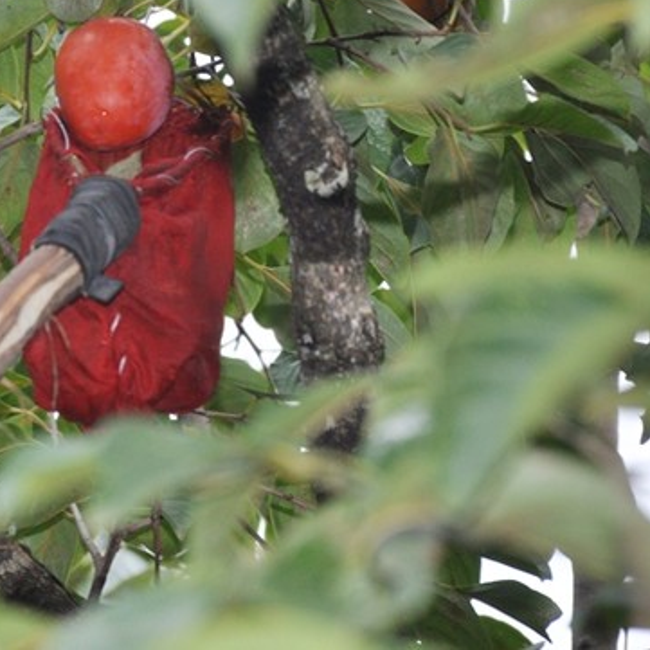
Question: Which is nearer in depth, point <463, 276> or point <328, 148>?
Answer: Point <463, 276>

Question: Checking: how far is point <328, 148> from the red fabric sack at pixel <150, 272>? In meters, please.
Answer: 0.12 m

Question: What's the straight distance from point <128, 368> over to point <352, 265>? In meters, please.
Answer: 0.13 m

